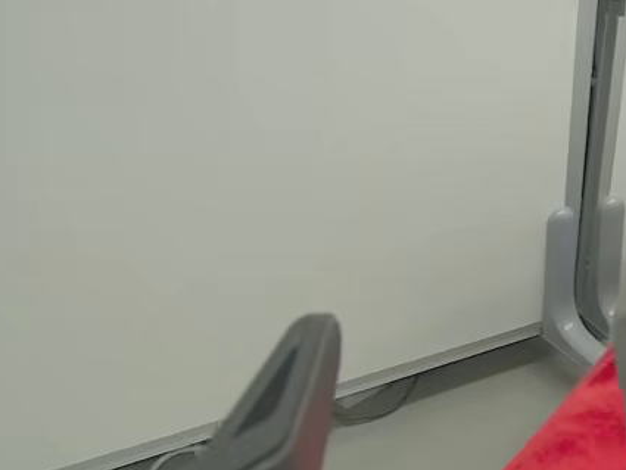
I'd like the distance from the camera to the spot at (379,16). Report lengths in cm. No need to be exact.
The spot at (379,16) sits about 72 cm away.

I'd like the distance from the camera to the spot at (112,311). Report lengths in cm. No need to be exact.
The spot at (112,311) sits about 75 cm away.

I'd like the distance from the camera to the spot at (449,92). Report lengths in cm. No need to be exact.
The spot at (449,92) sits about 76 cm away.

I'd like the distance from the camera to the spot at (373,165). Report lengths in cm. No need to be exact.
The spot at (373,165) sits about 77 cm away.

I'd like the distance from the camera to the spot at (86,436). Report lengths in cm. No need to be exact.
The spot at (86,436) sits about 79 cm away.

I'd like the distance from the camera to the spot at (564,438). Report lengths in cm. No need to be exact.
The spot at (564,438) sits about 16 cm away.

